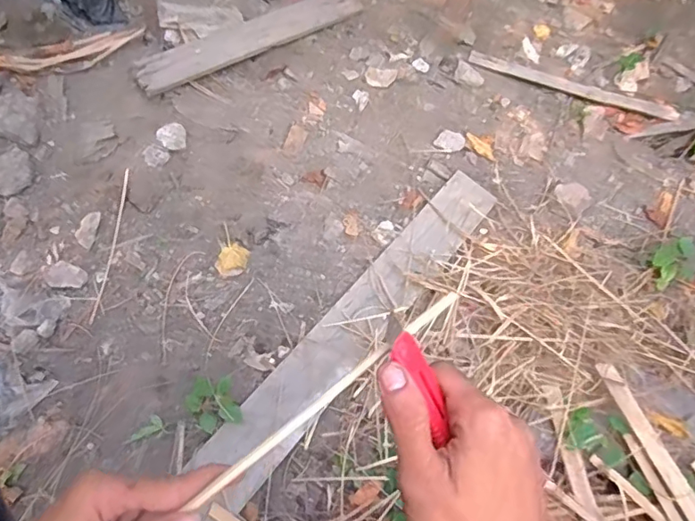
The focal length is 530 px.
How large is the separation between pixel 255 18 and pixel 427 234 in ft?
2.107

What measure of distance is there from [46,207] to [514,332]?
35.55 inches

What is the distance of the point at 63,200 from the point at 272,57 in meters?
0.571

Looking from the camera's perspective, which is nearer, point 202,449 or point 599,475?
point 202,449

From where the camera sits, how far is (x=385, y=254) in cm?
107.5

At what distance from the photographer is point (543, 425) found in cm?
92.2

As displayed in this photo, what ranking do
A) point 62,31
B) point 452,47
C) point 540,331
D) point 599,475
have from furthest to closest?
point 452,47 → point 62,31 → point 540,331 → point 599,475

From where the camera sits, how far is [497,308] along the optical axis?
1.003 m

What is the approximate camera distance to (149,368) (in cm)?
87.1

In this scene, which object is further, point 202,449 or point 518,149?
point 518,149

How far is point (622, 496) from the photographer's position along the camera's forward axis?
855mm

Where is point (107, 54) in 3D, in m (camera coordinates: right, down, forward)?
(-0.539, -0.463, 1.132)

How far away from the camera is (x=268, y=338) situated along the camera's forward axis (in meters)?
0.946

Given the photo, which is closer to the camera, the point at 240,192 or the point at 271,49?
the point at 240,192

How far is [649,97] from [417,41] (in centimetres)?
55.6

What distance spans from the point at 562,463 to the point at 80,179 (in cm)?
99.6

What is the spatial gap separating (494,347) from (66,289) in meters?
0.770

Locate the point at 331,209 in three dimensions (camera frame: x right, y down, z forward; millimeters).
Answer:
(-37, -106, 1098)

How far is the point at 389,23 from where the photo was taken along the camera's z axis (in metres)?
1.332

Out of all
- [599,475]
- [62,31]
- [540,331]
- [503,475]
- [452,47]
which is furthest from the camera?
[452,47]

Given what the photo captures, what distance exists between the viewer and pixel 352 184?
113.9 centimetres

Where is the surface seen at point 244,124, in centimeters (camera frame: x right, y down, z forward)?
(-22.7, -29.5, 113.1)

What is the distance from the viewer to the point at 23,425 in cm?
76.3
